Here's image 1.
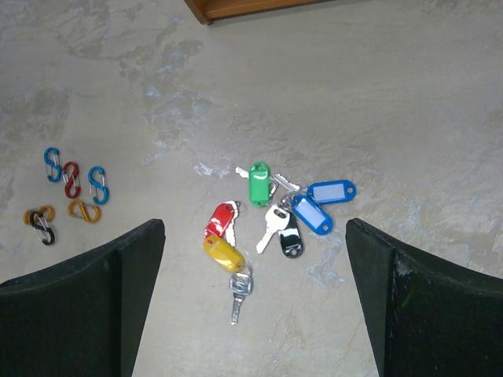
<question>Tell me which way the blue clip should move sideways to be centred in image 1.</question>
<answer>right</answer>
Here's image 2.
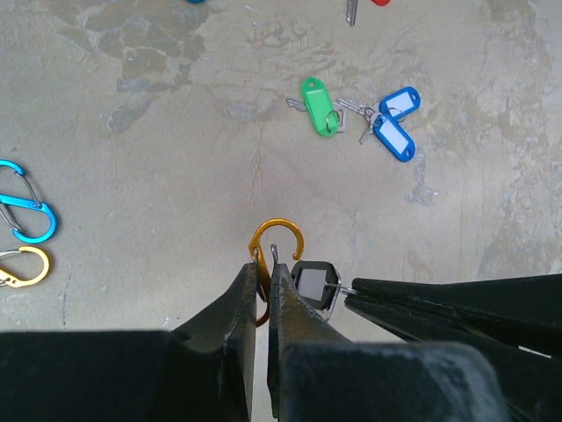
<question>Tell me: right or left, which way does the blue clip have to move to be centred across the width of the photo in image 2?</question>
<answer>right</answer>
